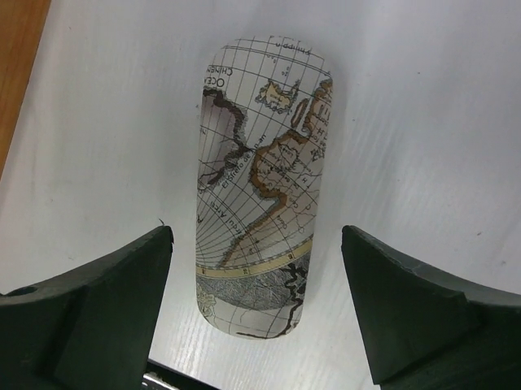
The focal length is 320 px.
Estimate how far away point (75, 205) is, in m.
0.216
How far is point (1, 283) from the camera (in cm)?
25.3
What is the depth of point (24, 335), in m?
0.056
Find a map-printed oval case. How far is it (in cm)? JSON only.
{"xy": [269, 89], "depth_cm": 13.5}
